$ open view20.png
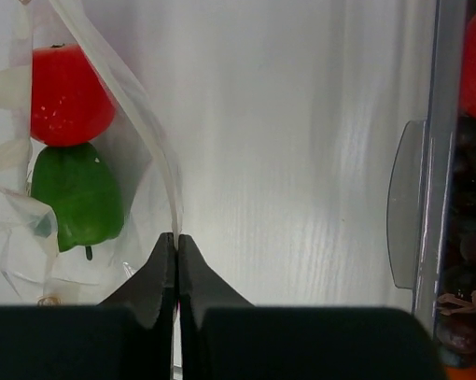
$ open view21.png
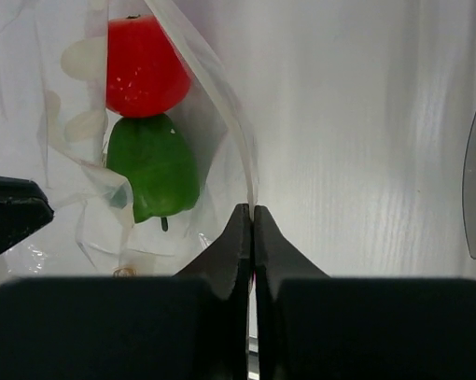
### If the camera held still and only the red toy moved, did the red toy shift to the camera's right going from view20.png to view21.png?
yes

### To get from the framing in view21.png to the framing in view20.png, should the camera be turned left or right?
right

